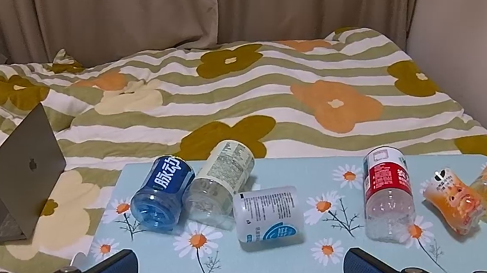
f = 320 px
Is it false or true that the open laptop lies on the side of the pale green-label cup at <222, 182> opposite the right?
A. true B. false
A.
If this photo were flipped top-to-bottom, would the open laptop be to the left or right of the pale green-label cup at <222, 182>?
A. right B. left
B.
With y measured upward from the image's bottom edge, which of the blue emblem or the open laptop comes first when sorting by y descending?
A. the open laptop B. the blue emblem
A.
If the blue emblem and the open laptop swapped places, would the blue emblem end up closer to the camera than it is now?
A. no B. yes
A.
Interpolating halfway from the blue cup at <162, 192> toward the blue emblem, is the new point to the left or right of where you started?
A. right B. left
A.
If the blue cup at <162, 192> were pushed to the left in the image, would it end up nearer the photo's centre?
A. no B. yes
A.
